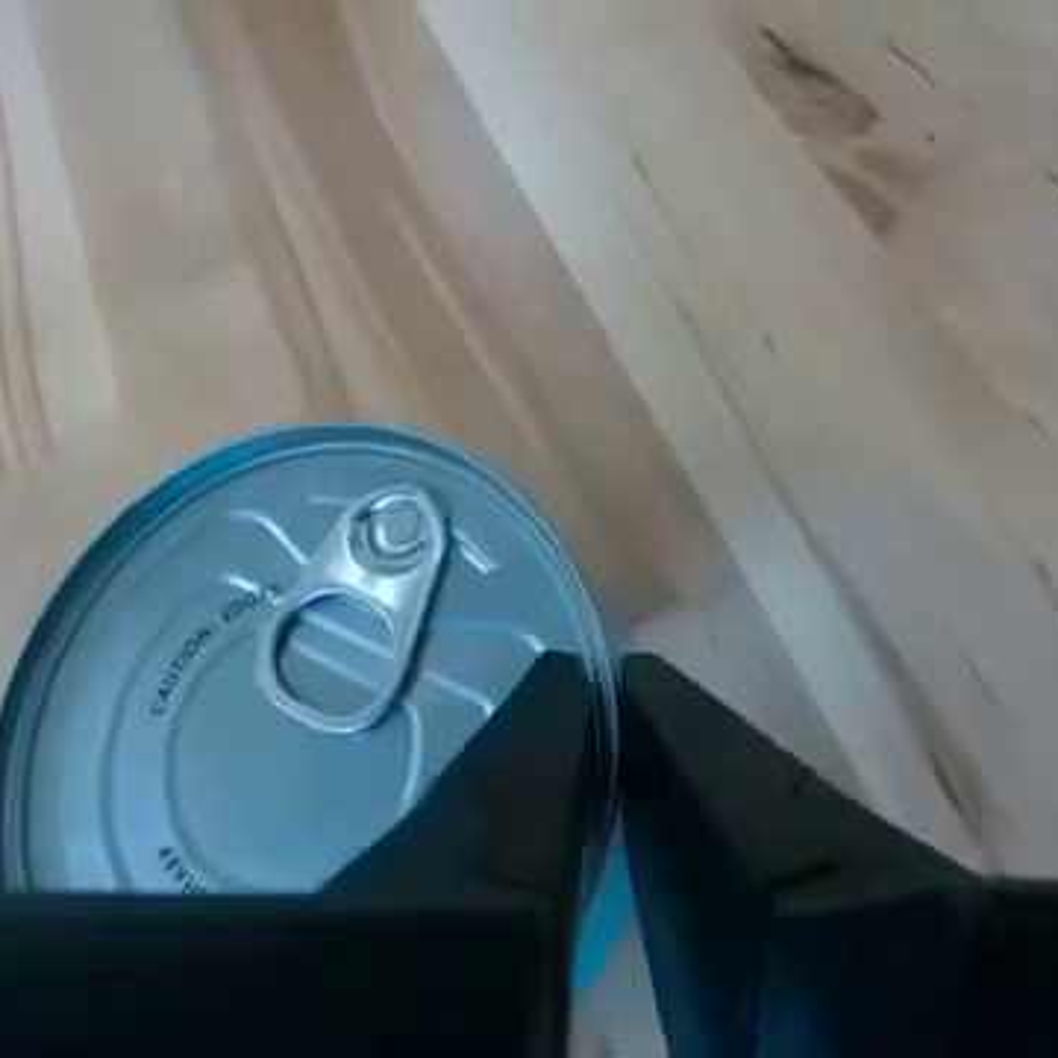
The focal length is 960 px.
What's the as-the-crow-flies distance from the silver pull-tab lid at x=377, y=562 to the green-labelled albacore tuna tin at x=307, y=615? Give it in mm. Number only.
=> 12
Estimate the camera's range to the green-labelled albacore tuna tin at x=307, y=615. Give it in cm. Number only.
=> 12.3
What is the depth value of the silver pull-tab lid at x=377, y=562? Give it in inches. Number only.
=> 4.8
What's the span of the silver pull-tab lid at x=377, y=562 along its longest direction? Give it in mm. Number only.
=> 31
